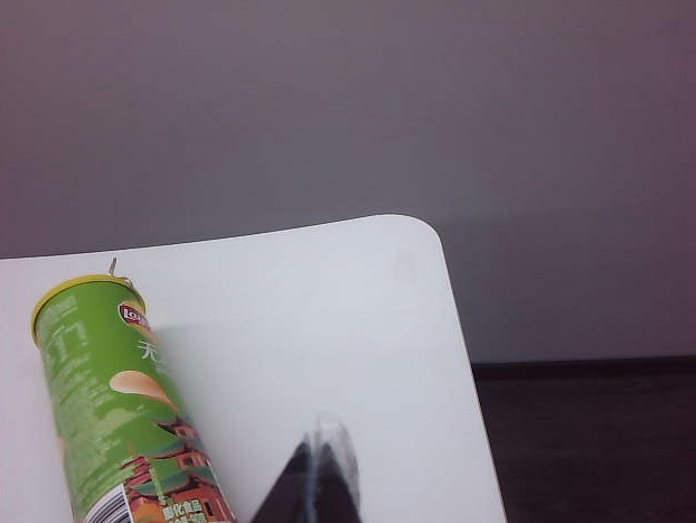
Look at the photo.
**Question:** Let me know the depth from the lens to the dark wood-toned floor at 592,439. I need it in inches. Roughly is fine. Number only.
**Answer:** 42

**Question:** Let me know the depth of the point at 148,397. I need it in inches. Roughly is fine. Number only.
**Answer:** 11

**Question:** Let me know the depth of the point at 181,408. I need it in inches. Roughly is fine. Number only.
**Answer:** 11

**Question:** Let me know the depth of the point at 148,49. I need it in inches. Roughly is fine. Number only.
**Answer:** 27

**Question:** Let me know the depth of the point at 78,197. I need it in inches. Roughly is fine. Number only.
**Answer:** 34

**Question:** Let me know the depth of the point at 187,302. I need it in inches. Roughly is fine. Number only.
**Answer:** 16

